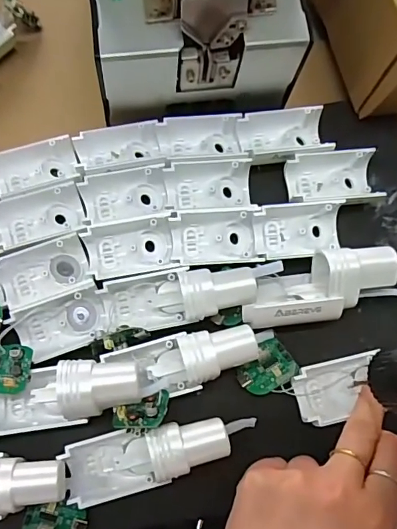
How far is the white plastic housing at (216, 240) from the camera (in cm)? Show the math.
Edges: (172, 240), (254, 234)
Real size ≈ 5.2 cm
Apparent size = √((254 − 172)² + (240 − 234)²) = 82 px
Focal length ≈ 460 px
Distance = focal length × real size / apparent size = 460 × 5.2 / 82 = 29.2 cm
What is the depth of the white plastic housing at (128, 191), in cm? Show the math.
Edges: (83, 202), (166, 188)
Real size ≈ 5.5 cm
Apparent size = √((166 − 83)² + (202 − 188)²) = 84 px
Distance = focal length × real size / apparent size = 460 × 5.5 / 84 = 30.1 cm
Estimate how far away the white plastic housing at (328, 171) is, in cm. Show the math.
Edges: (289, 200), (385, 193)
Real size ≈ 6.4 cm
Apparent size = √((385 − 289)² + (200 − 193)²) = 96 px
Distance = focal length × real size / apparent size = 460 × 6.4 / 96 = 30.7 cm
